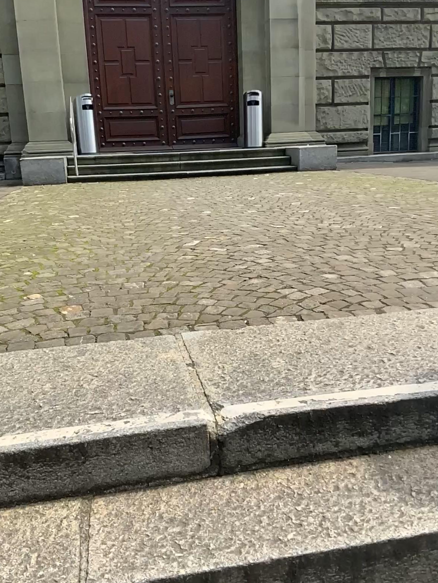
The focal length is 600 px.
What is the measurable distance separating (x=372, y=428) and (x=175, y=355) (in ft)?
2.28

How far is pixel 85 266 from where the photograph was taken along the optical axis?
3.38 m

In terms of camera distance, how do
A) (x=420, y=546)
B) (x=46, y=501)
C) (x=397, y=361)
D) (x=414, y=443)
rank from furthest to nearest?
(x=397, y=361) > (x=414, y=443) > (x=46, y=501) > (x=420, y=546)

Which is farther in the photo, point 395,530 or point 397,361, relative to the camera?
point 397,361

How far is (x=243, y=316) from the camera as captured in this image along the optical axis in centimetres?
236

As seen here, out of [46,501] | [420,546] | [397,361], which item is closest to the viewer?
[420,546]

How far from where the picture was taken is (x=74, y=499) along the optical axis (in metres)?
1.44

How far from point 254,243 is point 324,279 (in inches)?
39.5

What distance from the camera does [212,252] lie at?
11.9 feet

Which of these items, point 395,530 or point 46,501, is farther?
point 46,501

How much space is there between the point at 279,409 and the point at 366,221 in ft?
10.2

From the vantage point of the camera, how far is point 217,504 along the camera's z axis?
1.40 metres

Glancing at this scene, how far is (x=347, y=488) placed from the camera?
1446 millimetres

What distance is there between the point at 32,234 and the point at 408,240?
2.70 meters

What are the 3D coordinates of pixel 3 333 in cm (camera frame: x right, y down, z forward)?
(-81, 16, 226)

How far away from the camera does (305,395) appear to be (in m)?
1.62

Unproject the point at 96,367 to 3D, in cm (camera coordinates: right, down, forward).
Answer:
(-39, 24, 190)

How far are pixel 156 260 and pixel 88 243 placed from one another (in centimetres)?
81

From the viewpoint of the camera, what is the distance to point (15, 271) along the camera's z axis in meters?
3.31

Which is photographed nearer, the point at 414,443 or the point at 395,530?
the point at 395,530

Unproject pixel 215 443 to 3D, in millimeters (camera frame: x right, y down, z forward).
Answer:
(-10, 372, 1471)

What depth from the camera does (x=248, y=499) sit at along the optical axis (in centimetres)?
142

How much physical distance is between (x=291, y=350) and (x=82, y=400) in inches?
27.6
